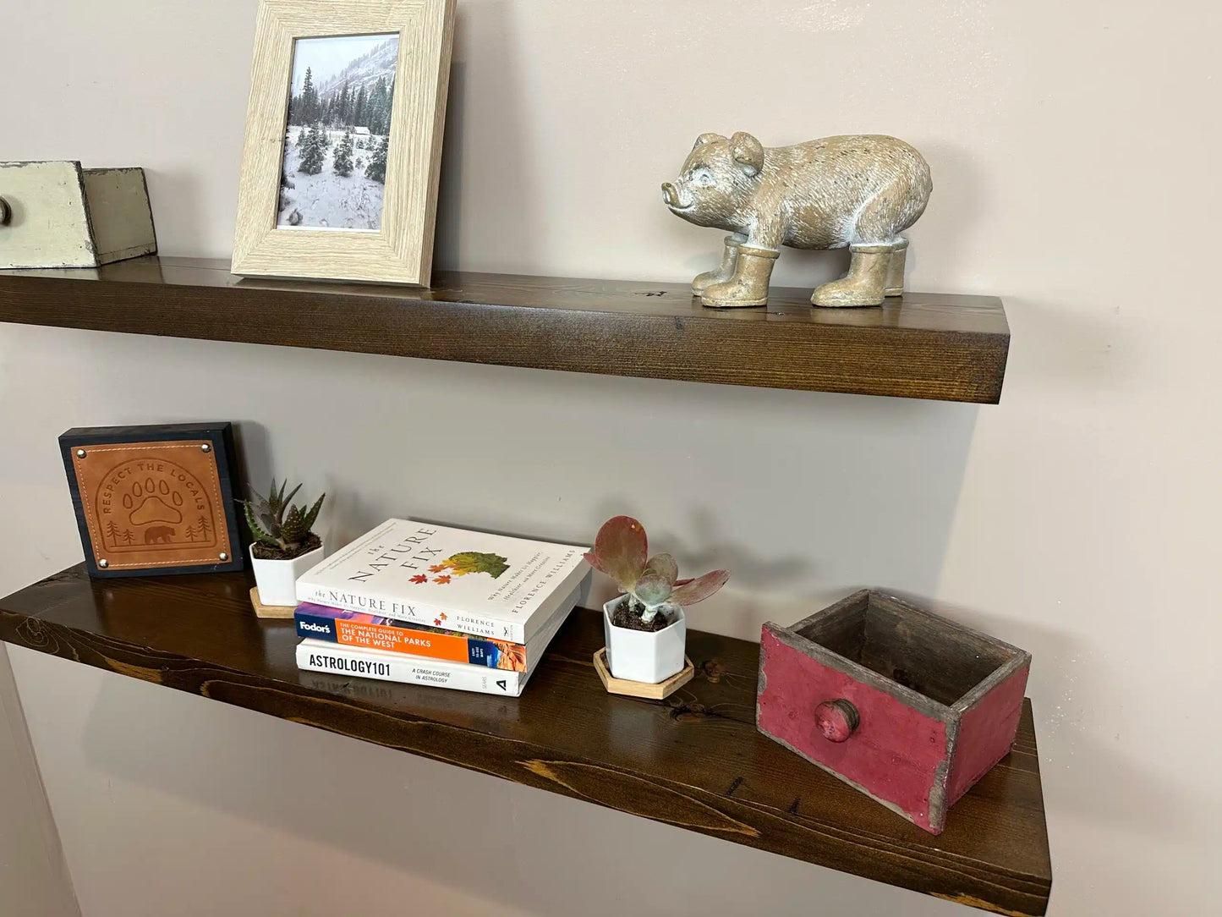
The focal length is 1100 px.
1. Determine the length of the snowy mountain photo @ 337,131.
Around 150 millimetres, longest side.
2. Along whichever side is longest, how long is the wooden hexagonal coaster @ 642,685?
It measures roughly 73 millimetres.
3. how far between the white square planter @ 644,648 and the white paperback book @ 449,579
approx 172 millimetres
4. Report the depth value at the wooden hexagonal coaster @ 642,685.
Around 862 millimetres.
